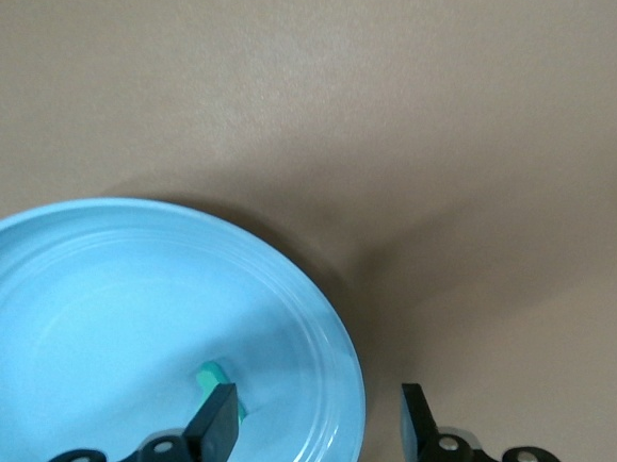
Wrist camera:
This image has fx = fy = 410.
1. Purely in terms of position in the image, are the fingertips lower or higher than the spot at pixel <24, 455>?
In the image, the fingertips appear higher than the spot at pixel <24, 455>.
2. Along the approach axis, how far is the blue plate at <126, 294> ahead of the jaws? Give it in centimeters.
2.5 cm in the pointing direction.
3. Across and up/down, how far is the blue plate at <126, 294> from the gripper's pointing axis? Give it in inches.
Shift 3.5 in left and 1.5 in up.
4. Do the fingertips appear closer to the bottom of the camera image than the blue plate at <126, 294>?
Yes.
